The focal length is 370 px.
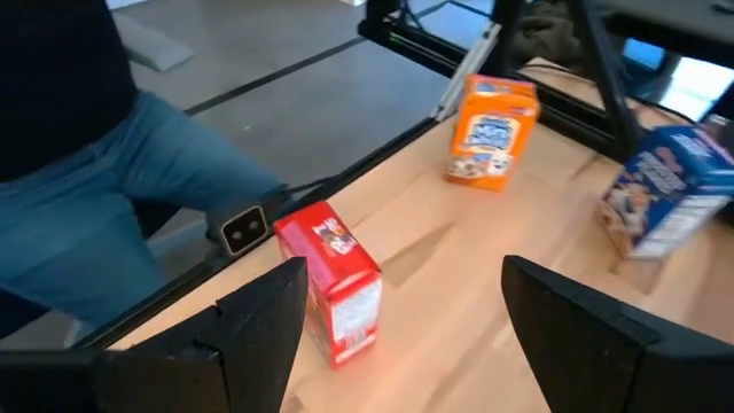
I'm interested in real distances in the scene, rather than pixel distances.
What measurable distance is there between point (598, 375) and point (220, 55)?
260.4 cm

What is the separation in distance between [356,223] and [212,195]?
1.510 ft

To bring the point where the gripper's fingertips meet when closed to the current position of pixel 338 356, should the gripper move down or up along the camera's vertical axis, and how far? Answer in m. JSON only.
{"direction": "down", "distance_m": 0.097}

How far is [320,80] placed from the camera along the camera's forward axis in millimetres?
2134

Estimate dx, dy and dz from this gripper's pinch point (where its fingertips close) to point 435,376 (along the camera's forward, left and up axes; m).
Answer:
(0.198, -0.040, -0.123)

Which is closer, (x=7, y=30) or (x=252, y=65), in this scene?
(x=7, y=30)

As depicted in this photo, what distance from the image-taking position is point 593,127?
0.52 m

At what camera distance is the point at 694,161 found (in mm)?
314

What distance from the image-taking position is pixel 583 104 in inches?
21.72

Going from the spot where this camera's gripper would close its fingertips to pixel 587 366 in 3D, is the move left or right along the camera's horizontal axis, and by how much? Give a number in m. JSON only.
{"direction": "right", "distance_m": 0.030}

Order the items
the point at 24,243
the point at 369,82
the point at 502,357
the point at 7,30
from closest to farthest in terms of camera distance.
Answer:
the point at 502,357 → the point at 7,30 → the point at 24,243 → the point at 369,82

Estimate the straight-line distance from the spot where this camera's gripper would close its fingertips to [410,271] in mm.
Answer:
269

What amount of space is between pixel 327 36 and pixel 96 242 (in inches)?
88.89

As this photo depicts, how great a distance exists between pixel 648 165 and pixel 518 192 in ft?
0.43

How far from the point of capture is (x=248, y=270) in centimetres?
36.7

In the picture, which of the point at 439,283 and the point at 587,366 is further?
the point at 439,283

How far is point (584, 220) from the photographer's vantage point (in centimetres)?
42.8

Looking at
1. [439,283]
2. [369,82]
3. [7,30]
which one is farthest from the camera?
[369,82]

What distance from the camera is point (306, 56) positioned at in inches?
91.17

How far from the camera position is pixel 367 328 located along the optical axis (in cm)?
28.2

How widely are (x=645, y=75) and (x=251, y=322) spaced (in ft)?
4.75

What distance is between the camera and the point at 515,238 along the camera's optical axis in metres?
0.41

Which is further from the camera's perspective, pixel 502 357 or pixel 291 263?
pixel 502 357

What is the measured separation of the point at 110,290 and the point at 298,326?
0.71 metres

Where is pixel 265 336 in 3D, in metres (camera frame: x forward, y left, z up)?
(0.076, 0.022, -0.027)

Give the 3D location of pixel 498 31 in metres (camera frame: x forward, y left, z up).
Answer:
(0.515, -0.173, 0.244)

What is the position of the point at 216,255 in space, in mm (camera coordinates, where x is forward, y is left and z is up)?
(369, 157, -48)
